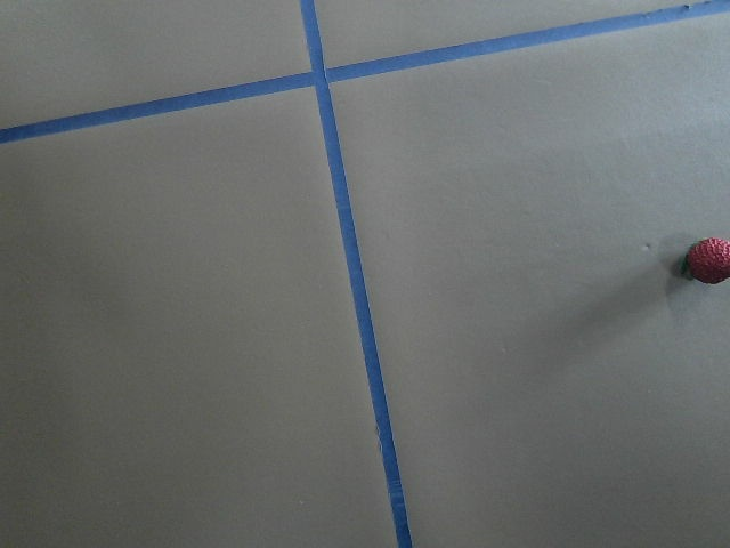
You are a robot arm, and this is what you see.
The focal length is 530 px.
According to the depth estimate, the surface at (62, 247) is 37.3 centimeters from the camera.
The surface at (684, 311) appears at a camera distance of 37.4 centimeters.
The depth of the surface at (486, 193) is 37.3 centimeters.
